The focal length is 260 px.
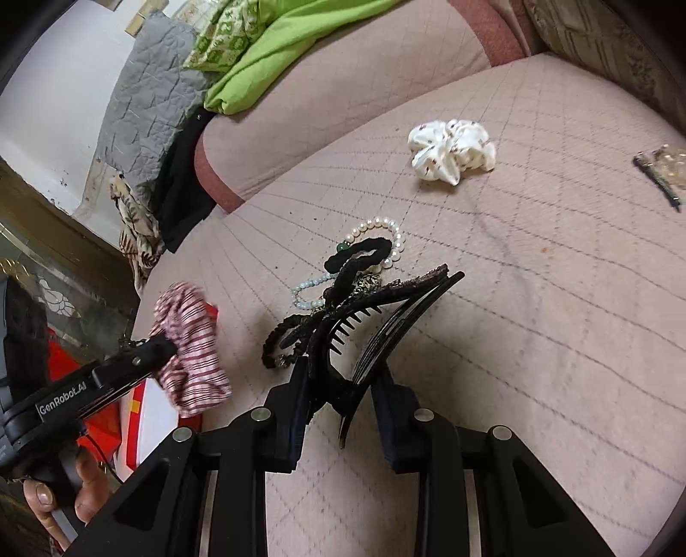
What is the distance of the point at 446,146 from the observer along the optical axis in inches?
6.78

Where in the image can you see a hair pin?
[656,175]

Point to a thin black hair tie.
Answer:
(282, 338)

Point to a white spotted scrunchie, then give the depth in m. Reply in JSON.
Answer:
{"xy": [450, 150], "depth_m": 0.165}

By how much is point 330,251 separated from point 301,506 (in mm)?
238

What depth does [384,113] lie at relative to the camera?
14.68 inches

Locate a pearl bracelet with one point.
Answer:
(397, 247)

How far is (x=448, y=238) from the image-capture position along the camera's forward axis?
0.190 metres

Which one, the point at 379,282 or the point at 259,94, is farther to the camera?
the point at 259,94

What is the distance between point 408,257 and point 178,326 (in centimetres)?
17.5

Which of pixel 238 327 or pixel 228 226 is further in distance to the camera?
pixel 228 226

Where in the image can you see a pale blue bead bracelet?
(309,291)

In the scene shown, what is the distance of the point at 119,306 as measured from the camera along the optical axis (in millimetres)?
992

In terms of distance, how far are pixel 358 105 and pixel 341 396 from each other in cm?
48.9

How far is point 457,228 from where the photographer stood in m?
0.188

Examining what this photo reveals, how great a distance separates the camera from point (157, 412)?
332 millimetres

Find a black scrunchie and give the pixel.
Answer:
(360, 253)

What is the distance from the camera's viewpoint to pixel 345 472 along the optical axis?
0.149 metres

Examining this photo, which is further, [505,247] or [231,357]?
[231,357]

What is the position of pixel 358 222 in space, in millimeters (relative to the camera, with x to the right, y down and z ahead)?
(20, -76, 265)

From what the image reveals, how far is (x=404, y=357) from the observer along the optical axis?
0.556 ft

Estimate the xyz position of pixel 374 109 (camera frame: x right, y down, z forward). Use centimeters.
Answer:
(6.7, -34.4, 39.6)

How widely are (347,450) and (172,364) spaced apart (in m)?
0.126
